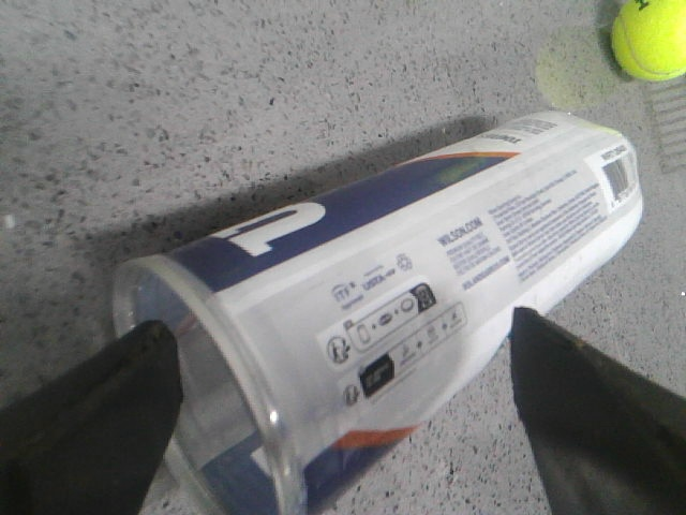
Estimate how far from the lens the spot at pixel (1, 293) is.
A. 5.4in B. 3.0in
A. 5.4in
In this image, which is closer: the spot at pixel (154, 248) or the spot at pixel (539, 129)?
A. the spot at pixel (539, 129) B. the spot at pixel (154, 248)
B. the spot at pixel (154, 248)
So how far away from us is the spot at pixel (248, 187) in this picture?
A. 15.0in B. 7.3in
B. 7.3in
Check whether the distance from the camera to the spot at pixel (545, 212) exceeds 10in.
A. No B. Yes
A. No
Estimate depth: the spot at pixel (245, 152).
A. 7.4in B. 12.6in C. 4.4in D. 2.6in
A. 7.4in
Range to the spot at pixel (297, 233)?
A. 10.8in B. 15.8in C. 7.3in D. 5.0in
D. 5.0in
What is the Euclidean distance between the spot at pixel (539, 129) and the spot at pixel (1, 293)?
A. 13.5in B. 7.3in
B. 7.3in
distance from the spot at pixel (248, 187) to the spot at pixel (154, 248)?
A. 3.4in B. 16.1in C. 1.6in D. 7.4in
C. 1.6in
